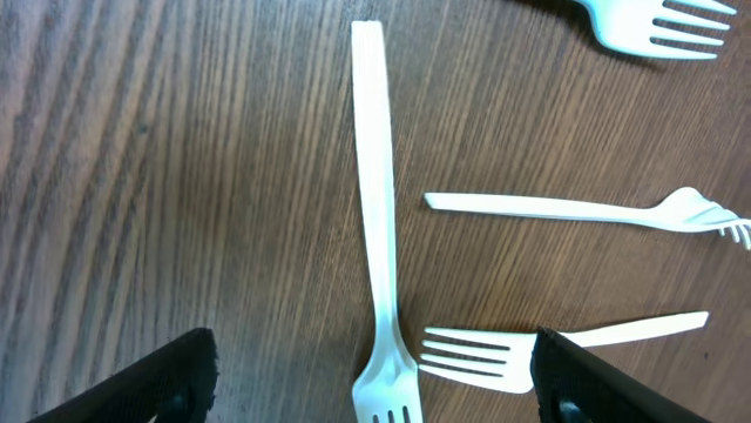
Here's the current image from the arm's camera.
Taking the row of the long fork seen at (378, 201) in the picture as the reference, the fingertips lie below it.
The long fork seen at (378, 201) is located 4.9cm from the end effector's fingertips.
